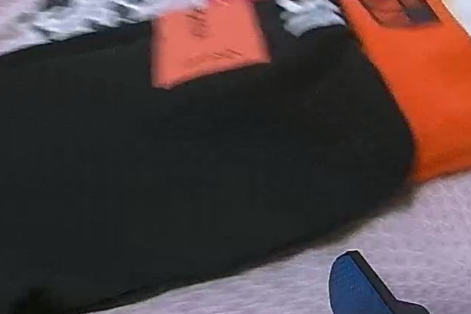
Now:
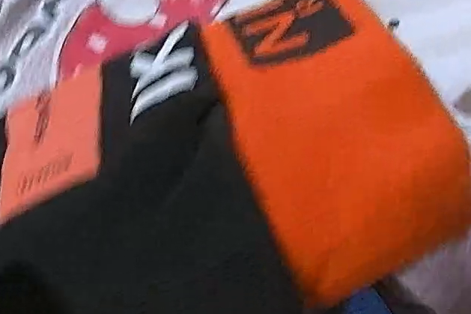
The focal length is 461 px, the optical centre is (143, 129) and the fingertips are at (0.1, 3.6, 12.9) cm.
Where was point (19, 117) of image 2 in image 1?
[172, 20]
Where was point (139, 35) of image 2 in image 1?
out of view
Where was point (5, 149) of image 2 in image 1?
[161, 39]
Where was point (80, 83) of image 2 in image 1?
[232, 8]
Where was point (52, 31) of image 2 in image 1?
out of view
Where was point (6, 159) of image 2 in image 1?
[164, 45]
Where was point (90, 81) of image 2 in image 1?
[242, 8]
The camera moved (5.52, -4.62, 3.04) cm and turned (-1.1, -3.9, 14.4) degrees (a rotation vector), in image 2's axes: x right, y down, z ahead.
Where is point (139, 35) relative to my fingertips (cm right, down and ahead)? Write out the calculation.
Match in image 1: out of view, so can't triangulate
Estimated depth ≈ 14.9 cm
Right of the camera = (x − centre x) × depth ÷ focal length = (139 − 143) × 14.9 ÷ 461 = -0.1 cm
Down from the camera = (y − centre y) × depth ÷ focal length = (35 − 129) × 14.9 ÷ 461 = -3.0 cm
From the fingertips = (right, down, depth) − fingertips = (-0.1, -3.0, 14.9) − (0.1, 3.6, 12.9) = (-0.2, -6.6, 2.0) cm
Between the fingers? no
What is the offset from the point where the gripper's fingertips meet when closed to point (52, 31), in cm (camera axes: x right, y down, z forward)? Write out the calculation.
Match in image 1: out of view, so can't triangulate
Estimated depth ≈ 17.3 cm
Right of the camera = (x − centre x) × depth ÷ focal length = (52 − 143) × 17.3 ÷ 461 = -3.4 cm
Down from the camera = (y − centre y) × depth ÷ focal length = (31 − 129) × 17.3 ÷ 461 = -3.7 cm
From the fingertips = (right, down, depth) − fingertips = (-3.4, -3.7, 17.3) − (0.1, 3.6, 12.9) = (-3.5, -7.3, 4.4) cm
Between the fingers? no
